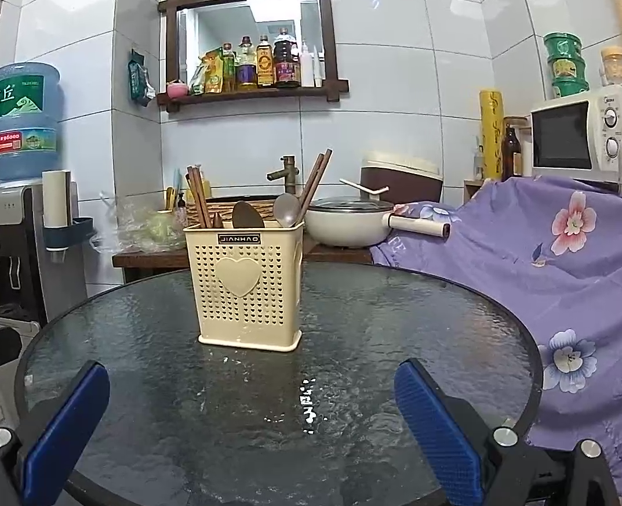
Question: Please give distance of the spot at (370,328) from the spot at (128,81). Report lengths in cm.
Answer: About 117 centimetres.

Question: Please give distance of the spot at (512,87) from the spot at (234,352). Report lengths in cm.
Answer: About 147 centimetres.

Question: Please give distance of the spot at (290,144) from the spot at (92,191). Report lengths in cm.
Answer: About 79 centimetres.

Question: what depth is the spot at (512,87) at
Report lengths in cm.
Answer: About 120 centimetres.

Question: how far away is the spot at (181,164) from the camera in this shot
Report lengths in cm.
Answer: About 141 centimetres.

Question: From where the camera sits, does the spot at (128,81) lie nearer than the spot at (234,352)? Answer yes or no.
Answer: No.

